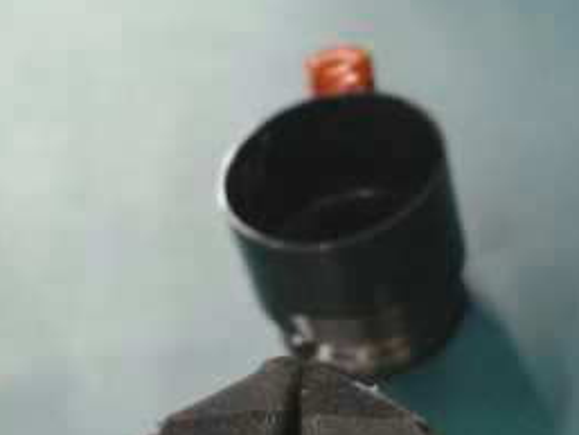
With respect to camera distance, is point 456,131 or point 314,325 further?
point 456,131

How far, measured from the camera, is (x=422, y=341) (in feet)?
1.45

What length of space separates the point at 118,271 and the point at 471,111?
14.9cm

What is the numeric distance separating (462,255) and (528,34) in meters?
0.16

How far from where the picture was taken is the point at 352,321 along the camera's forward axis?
41.7 centimetres

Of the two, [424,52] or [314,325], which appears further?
[424,52]

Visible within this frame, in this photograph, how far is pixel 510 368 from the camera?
0.45 m

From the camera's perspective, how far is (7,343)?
52.2 cm

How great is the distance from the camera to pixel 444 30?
0.60 metres

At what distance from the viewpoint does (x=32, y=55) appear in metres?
0.67

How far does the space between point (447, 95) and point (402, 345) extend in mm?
157

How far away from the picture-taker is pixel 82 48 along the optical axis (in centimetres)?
65.9

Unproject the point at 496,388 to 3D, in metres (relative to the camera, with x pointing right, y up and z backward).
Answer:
(0.066, -0.054, -0.445)

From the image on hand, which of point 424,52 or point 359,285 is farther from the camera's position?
point 424,52

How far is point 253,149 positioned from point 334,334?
7.1 cm

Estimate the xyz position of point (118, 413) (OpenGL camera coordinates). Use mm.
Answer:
(-58, -67, -481)

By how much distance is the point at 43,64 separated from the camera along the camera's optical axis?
65.9 cm

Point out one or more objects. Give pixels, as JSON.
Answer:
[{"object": "holder", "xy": [350, 226]}]
